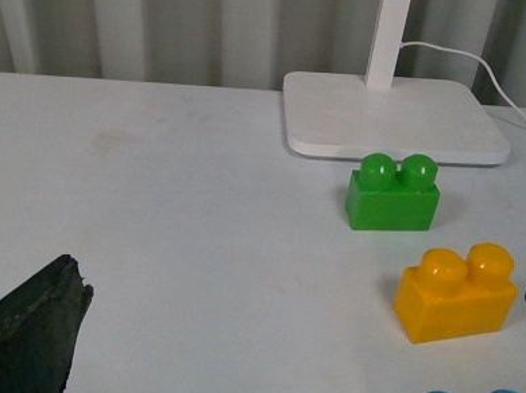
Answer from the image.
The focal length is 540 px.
Suppose a hand presses on the camera-view left side of the yellow block near 455,294 and shoves it sideways; will the yellow block near 455,294 go away from the gripper or toward the gripper? -> Away from the gripper
Which of the yellow block near 455,294 or the green brick near 394,194 survives longer if the picture is cropped downward from its top? -> The yellow block
